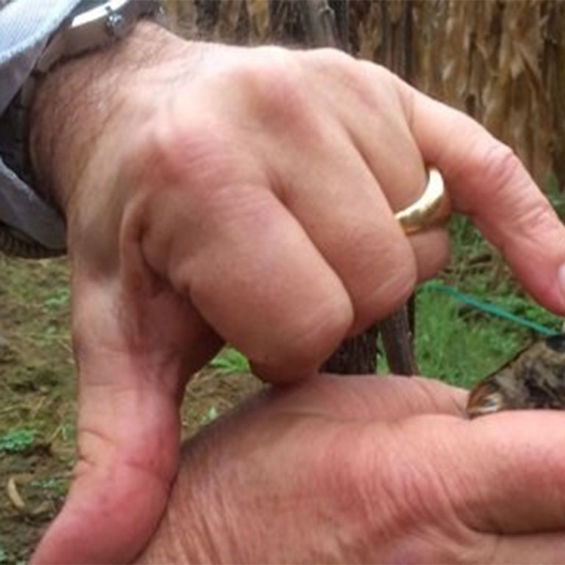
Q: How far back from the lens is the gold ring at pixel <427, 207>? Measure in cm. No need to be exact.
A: The camera is 61 cm from the gold ring at pixel <427, 207>.
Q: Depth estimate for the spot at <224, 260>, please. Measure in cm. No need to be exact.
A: It's about 58 cm away.
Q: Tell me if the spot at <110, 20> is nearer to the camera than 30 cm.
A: No
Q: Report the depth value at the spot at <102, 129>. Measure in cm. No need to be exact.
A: Looks like 63 cm.
